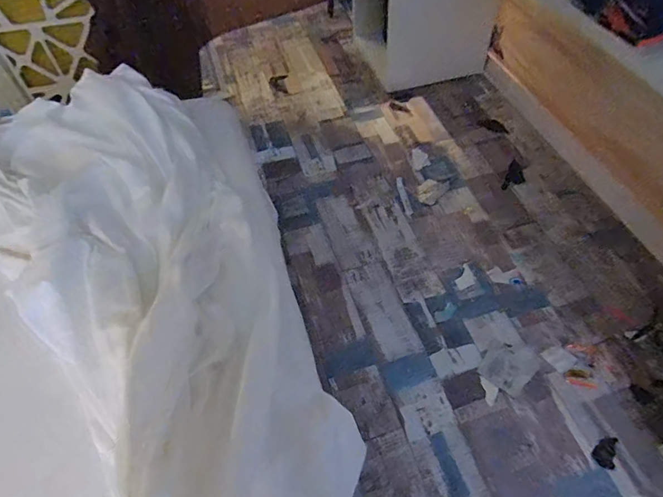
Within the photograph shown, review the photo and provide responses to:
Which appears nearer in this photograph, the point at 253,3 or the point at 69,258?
the point at 69,258

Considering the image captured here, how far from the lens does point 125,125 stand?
1.210m

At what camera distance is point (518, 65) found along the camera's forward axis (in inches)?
81.39

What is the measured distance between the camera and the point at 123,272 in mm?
916

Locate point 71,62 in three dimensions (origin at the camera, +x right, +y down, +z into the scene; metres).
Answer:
(-1.153, -0.831, 2.062)

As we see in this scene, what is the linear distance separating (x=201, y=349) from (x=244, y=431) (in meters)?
0.155

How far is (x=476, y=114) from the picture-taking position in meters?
2.322

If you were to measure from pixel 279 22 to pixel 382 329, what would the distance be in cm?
197.6

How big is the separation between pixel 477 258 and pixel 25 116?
153.1cm

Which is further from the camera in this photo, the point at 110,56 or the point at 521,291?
the point at 110,56

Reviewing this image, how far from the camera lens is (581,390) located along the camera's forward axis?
1.288m

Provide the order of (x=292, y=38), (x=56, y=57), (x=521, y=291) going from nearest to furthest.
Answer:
(x=521, y=291) → (x=56, y=57) → (x=292, y=38)

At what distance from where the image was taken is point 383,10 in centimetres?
224.5

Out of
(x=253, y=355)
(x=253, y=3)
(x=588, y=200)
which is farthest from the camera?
(x=253, y=3)

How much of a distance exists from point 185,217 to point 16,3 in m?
1.527

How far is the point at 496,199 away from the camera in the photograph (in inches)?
73.32

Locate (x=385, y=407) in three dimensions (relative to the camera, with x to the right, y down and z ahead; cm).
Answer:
(16.8, 49.2, 131.1)

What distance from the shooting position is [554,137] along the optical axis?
221.2 centimetres

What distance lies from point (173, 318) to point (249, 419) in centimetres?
21.5

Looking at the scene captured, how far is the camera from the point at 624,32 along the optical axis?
1235 mm

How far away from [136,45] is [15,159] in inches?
46.10

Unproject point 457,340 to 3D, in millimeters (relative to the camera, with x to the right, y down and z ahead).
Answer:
(430, 314, 1434)

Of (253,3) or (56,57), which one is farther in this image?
(253,3)
